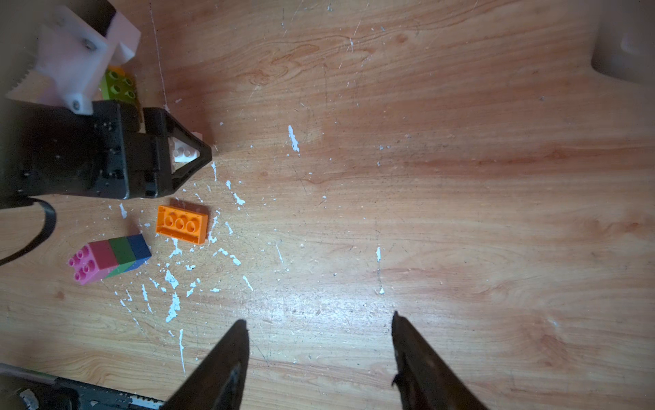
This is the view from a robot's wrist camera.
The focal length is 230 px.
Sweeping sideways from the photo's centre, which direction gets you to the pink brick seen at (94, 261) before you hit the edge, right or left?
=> Left.
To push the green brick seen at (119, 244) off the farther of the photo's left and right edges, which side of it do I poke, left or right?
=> Left.
